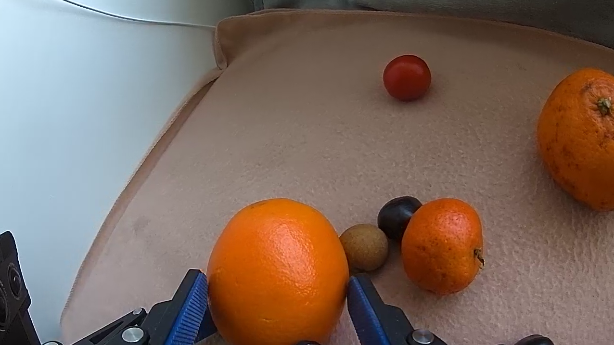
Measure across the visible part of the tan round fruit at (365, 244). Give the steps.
Actual span: about 2.4 cm
Edges: (358, 223), (374, 271)
Apparent span = sqrt((374 - 358)^2 + (271 - 223)^2) = 51 px
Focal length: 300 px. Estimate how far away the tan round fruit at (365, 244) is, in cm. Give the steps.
Depth = focal length * actual span / apparent span = 300 * 2.4 / 51 = 14.1 cm
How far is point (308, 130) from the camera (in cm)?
20.8
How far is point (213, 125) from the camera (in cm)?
27.3
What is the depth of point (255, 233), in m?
0.117
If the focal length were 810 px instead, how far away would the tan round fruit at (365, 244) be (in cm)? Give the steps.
Depth = focal length * actual span / apparent span = 810 * 2.4 / 51 = 38.1 cm
